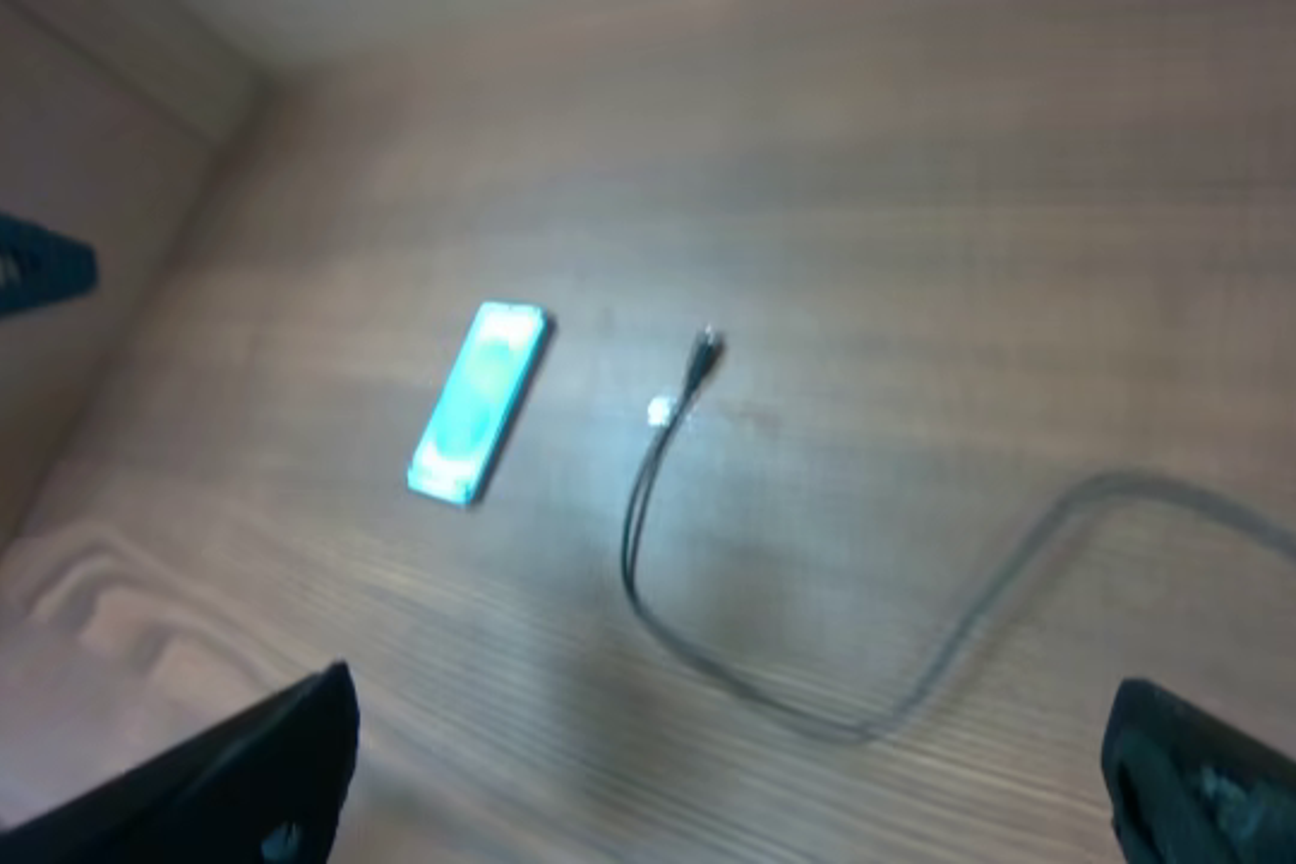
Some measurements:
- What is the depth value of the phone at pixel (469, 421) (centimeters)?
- 54.3 centimeters
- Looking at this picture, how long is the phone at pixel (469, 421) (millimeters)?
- 149 millimeters
